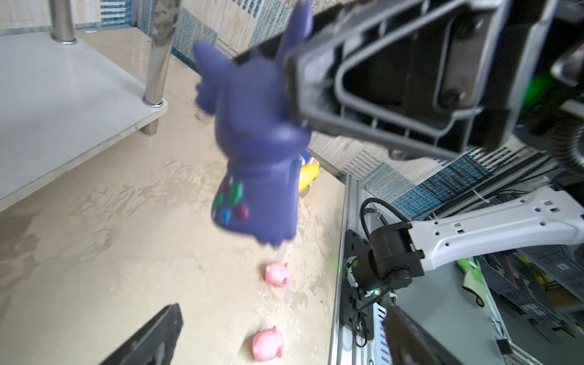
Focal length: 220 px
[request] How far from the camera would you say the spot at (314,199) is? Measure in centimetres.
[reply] 54 centimeters
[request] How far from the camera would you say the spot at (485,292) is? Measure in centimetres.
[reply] 68 centimeters
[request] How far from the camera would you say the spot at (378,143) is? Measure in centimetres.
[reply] 8 centimeters
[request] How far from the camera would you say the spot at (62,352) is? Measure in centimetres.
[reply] 21 centimeters
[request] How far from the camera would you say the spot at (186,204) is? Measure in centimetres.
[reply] 35 centimeters
